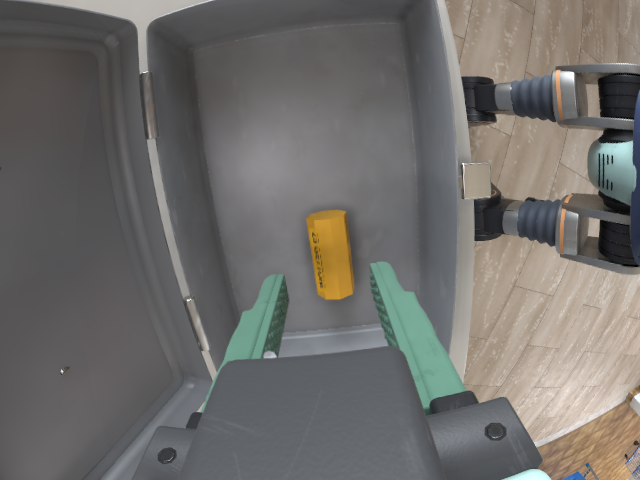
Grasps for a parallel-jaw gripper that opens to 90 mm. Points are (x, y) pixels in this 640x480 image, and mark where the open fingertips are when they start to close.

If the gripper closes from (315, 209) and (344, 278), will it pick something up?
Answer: No

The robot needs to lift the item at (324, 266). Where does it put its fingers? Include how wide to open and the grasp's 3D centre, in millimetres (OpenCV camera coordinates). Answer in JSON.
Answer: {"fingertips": [[297, 255], [363, 246]], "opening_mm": 47, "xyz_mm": [8, 8, 218]}

